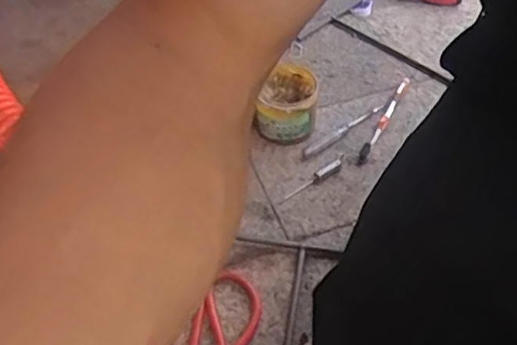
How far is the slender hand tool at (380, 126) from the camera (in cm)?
87.4
